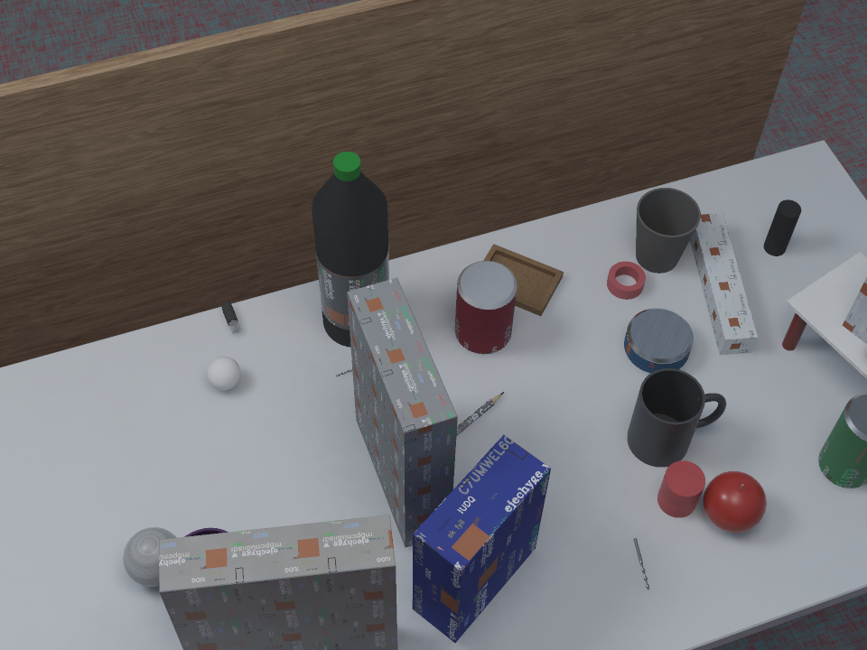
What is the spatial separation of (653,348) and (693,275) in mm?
163

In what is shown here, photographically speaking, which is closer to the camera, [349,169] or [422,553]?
[422,553]

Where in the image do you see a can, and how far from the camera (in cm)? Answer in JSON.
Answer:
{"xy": [485, 307], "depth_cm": 155.2}

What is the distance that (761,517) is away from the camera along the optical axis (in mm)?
1475

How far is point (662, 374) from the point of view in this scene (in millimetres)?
1514

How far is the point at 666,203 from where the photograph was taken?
5.568 feet

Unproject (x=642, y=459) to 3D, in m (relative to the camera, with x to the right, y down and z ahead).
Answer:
(0.255, 0.165, 1.554)

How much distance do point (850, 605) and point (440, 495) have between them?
1.251 m

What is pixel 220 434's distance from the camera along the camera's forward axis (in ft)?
5.152

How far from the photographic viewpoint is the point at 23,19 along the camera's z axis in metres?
3.177

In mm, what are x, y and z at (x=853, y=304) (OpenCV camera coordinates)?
(504, -24, 1531)

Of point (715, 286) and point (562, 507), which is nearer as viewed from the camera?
point (562, 507)

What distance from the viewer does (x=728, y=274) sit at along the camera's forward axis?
65.88 inches

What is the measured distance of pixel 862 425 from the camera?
145.1 cm

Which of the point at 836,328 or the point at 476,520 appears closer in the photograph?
the point at 476,520

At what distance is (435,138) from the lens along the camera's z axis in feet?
5.859

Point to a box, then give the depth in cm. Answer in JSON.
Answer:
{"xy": [284, 587], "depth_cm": 117.6}

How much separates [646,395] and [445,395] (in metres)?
0.355

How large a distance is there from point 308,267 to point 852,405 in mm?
832
